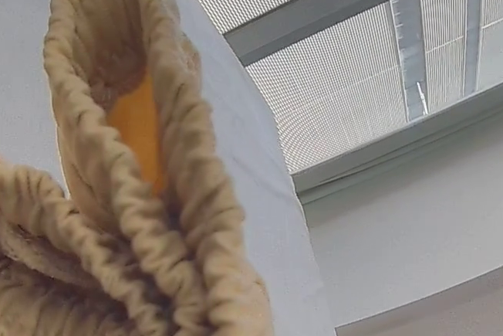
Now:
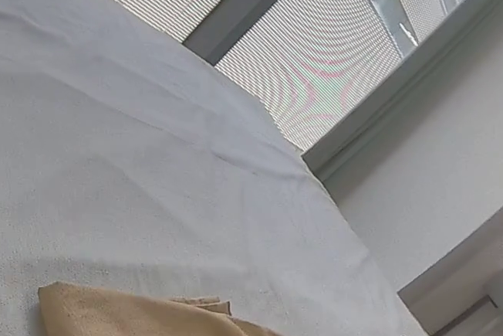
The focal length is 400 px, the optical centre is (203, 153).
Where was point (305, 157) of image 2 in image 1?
[294, 179]
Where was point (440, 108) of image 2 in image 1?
[427, 178]
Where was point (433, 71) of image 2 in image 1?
[434, 142]
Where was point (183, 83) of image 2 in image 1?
[220, 78]
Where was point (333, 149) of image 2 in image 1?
[318, 180]
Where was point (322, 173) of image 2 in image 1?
[303, 199]
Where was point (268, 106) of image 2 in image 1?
[275, 120]
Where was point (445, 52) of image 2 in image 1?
[451, 129]
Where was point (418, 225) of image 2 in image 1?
[370, 276]
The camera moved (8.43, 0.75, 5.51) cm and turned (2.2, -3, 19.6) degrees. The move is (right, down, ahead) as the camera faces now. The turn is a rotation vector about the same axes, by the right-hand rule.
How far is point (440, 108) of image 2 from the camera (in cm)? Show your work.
In image 1: (427, 178)
Lens distortion: too large to triangulate
Depth by eye ~ 191.9 cm
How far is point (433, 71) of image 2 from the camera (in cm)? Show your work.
In image 1: (434, 142)
Lens distortion: too large to triangulate
Depth by eye ~ 193.5 cm
